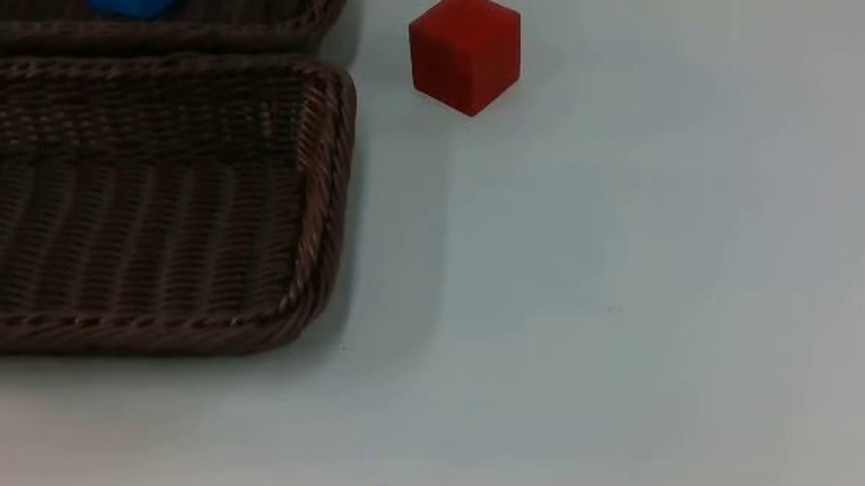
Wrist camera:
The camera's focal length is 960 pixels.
Judging by the image, how wide do you think the red cube is?
a: 15.5 cm
b: 7.7 cm
c: 3.9 cm
b

